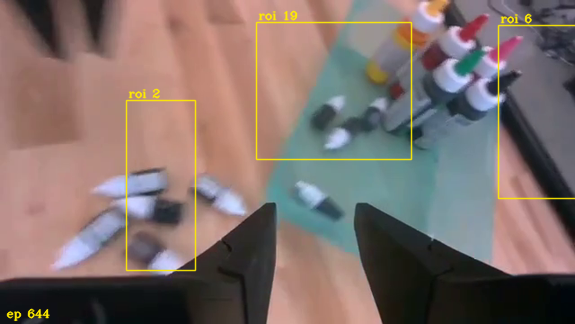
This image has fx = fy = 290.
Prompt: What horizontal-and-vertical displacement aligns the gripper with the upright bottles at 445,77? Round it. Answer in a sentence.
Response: For a straight-on approach to the upright bottles at 445,77, shift the end effector 13 cm to the right and 4 cm up.

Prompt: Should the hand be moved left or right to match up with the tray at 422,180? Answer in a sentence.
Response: With respect to the fingers, the tray at 422,180 is located on the right.

